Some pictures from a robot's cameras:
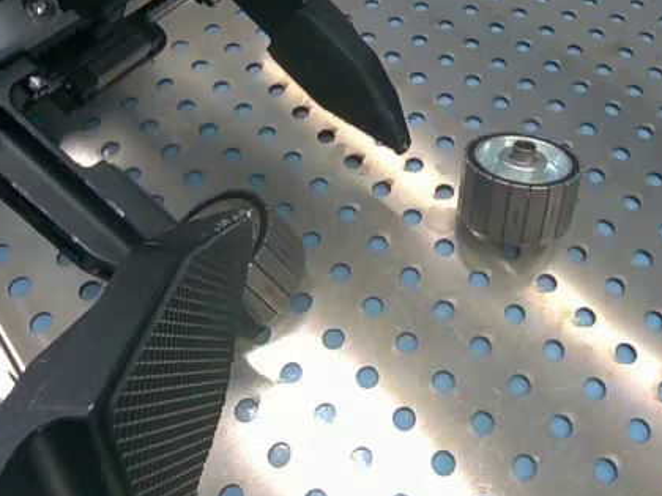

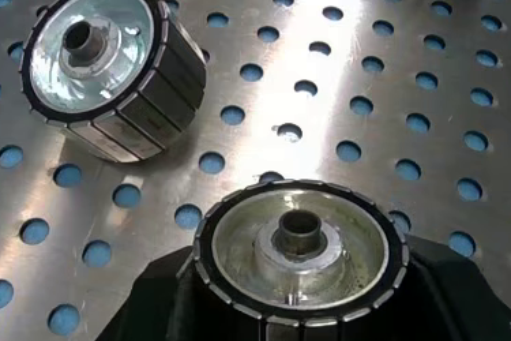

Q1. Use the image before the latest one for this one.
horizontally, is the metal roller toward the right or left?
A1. right

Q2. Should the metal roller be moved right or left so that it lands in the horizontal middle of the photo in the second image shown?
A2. right

